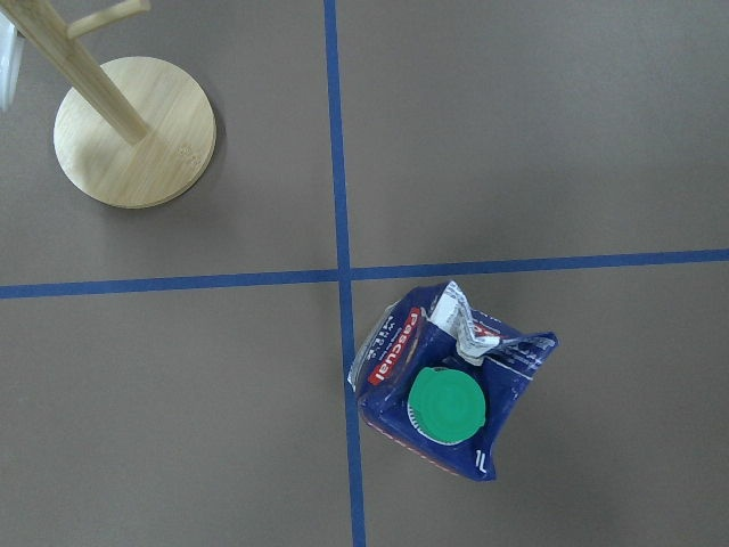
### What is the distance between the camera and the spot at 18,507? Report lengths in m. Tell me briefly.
The spot at 18,507 lies at roughly 0.397 m from the camera.

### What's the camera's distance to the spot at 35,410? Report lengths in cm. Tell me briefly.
The range from the camera to the spot at 35,410 is 40.7 cm.

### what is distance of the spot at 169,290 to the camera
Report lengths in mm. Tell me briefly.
Seen from the camera, the spot at 169,290 lies at a depth of 425 mm.

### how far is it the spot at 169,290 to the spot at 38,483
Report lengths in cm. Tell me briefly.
Between the spot at 169,290 and the spot at 38,483, the distance is 17.4 cm.

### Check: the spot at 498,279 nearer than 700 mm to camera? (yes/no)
yes

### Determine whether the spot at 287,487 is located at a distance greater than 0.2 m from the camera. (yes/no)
yes

